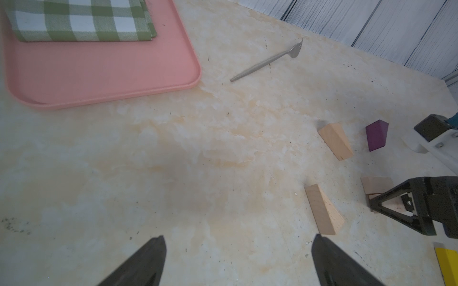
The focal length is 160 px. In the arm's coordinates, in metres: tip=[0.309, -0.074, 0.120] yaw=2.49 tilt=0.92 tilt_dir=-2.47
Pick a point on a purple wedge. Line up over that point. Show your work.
Purple wedge: pixel (376, 135)
Where the gripper would land: (205, 232)
Error right in the image ≈ 0.326 m
Error up in the image ≈ 0.160 m
Image right, in the arm's axes = (cos(yaw), sin(yaw)) = (cos(2.49), sin(2.49)) = (-0.795, 0.606)
Image up, in the arm's axes = (-sin(yaw), cos(yaw)) = (-0.606, -0.795)
Move = error right * image right + error up * image up = 0.326 * (-0.795, 0.606) + 0.160 * (-0.606, -0.795) = (-0.356, 0.070) m
Target = tip + move = (0.309, -0.074) + (-0.356, 0.070) = (-0.047, -0.004) m
Length of the move = sqrt((-0.356)^2 + 0.070^2) = 0.363 m
Lined up to begin with (within 0.02 m)? 0.363 >= 0.02, so no
